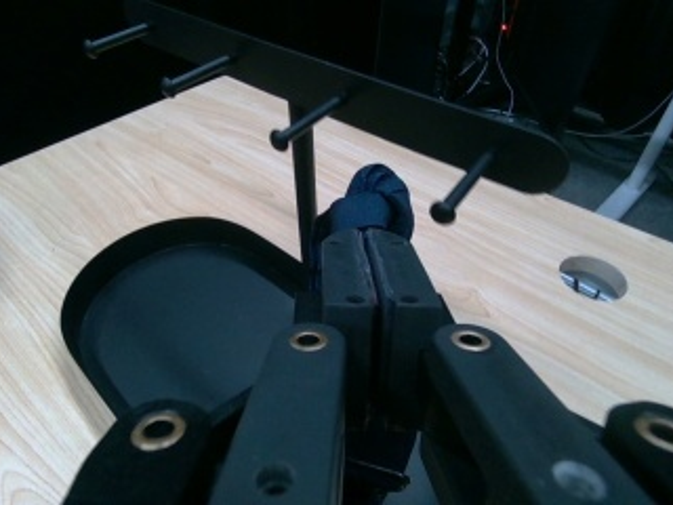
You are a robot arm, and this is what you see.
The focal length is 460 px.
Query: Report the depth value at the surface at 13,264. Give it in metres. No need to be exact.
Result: From the lens, the surface at 13,264 is about 0.38 m away.
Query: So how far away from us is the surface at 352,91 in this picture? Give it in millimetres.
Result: Relative to the camera, the surface at 352,91 sits at a depth of 187 mm.
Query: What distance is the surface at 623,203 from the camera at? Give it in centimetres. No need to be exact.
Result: The surface at 623,203 appears at a camera distance of 140 cm.
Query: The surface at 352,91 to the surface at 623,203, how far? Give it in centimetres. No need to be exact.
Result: A straight line from the surface at 352,91 to the surface at 623,203 would be 150 cm long.
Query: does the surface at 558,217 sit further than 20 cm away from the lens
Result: yes
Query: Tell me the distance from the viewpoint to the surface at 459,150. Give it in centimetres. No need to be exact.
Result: The z-distance from the camera to the surface at 459,150 is 17 cm.
